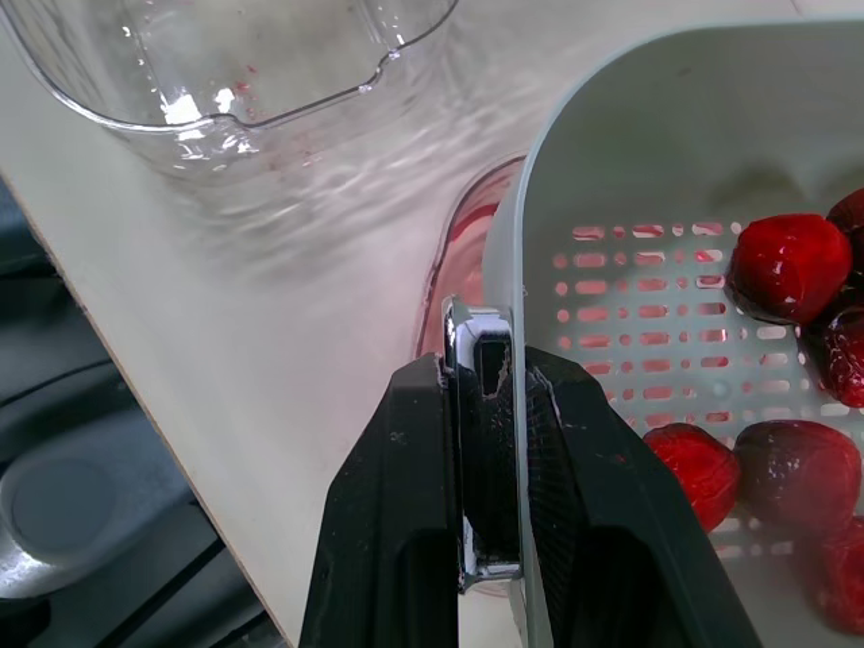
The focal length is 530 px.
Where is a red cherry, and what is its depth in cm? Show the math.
Location: (790, 263)
Edge pixels: (789, 215), (789, 321)
Span in pixels = 321 − 215 = 106 px
Physical span ≈ 2.6 cm
Depth = focal length × physical span ÷ span in pixels = 530 × 2.6 ÷ 106 = 13.0 cm
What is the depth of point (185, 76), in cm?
24.2
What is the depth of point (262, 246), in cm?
24.4
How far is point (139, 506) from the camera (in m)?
0.363
